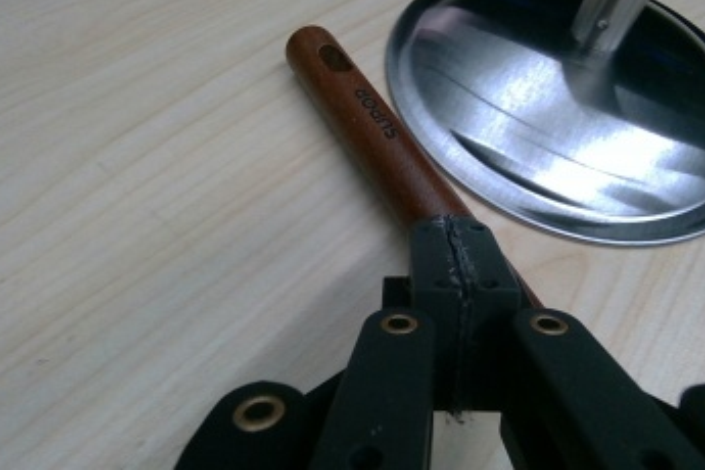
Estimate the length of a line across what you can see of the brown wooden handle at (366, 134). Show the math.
Actual size ≈ 1.7 cm
Opposite edges: (349, 148), (393, 114)
Apparent size = √((393 − 349)² + (148 − 114)²) = 56 px
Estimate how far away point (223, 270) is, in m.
0.122
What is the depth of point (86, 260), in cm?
11.9
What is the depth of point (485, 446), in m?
0.098
